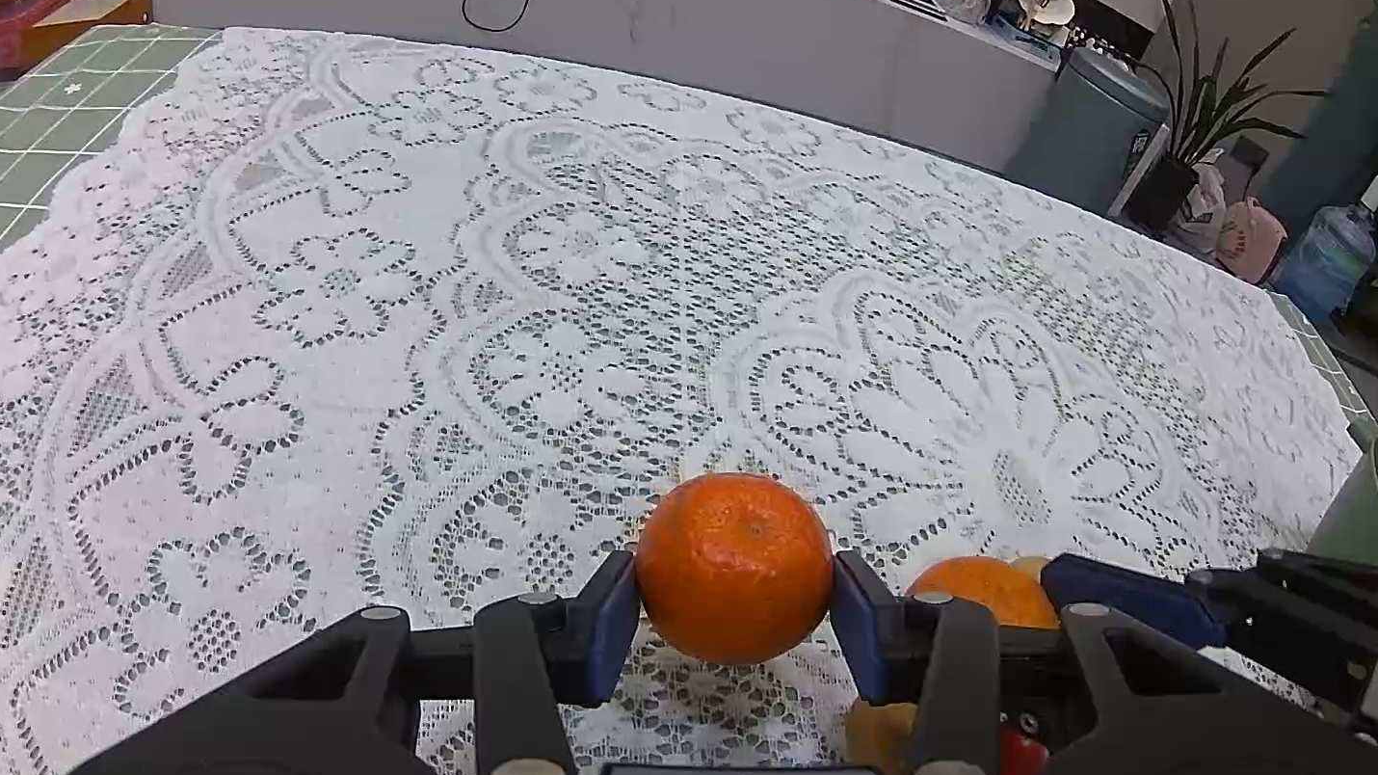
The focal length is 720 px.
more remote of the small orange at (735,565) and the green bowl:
the green bowl
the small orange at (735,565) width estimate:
3.9 centimetres
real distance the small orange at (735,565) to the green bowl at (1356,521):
28.6 centimetres
